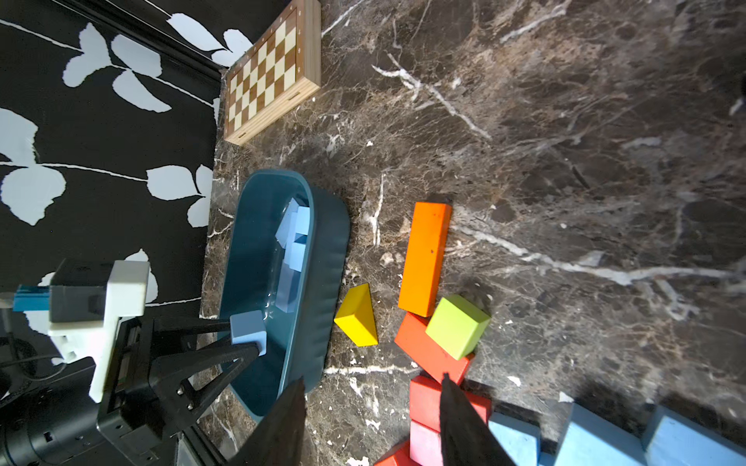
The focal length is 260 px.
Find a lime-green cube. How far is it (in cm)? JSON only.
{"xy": [457, 326], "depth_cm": 18.4}
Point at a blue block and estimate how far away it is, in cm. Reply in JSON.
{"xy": [677, 442], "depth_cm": 12.7}
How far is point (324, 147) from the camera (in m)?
0.34
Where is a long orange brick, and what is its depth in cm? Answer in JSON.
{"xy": [431, 217], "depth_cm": 22.0}
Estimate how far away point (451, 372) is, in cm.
19.7
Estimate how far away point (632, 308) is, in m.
0.15
